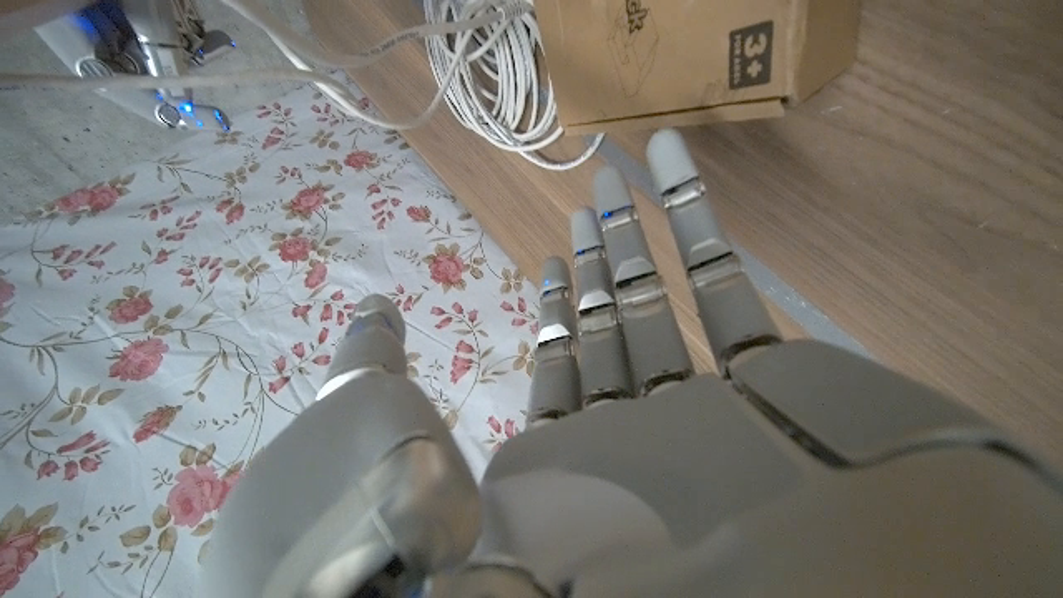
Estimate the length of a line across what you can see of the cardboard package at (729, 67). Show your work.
Real size ~ 15.4 cm
Edges: (548, 67), (846, 67)
Size in pixels = 846 - 548 = 298 px
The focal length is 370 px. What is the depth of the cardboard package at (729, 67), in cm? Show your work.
Depth = focal length * real size / size in pixels = 370 * 15.4 / 298 = 19.1 cm
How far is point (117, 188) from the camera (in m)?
0.62
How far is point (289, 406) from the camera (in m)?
0.46
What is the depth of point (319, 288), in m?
0.55
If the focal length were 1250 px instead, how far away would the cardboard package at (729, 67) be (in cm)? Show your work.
Depth = focal length * real size / size in pixels = 1250 * 15.4 / 298 = 64.6 cm
